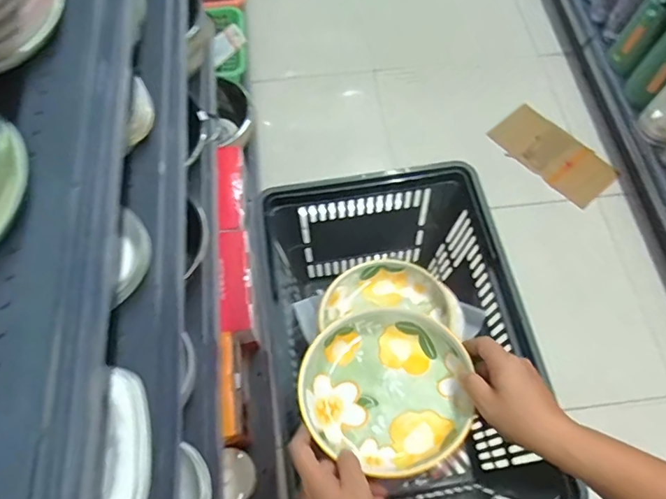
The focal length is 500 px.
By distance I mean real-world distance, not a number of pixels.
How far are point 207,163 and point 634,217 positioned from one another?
3.795 feet

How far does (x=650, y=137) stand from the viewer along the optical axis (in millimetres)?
1336

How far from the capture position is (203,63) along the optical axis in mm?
1103

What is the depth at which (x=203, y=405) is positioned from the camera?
782 millimetres

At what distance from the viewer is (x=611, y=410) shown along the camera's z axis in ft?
4.118

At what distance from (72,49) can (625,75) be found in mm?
1451

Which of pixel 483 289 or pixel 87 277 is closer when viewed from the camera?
pixel 87 277

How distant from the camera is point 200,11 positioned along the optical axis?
1.069 metres

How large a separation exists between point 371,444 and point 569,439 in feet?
0.583

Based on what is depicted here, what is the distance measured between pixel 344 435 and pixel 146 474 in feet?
0.744

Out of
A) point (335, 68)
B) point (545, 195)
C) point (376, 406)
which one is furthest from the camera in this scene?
point (335, 68)

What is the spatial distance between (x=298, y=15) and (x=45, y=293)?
2.414m

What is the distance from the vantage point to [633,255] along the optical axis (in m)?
1.364

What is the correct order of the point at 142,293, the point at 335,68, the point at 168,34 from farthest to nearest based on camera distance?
the point at 335,68 → the point at 168,34 → the point at 142,293

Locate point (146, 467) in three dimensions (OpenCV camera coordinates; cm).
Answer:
(-20.3, 23.7, 54.5)

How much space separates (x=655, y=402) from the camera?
4.033ft

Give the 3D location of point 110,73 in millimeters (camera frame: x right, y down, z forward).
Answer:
(-237, -188, 540)

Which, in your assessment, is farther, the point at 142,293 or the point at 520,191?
the point at 520,191

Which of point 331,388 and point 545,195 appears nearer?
point 331,388

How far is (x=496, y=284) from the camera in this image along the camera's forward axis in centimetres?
66.8

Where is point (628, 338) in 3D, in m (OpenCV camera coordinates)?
(0.780, 0.235, 1.318)

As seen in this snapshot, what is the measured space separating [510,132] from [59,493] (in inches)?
60.87

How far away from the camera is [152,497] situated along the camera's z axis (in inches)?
21.49
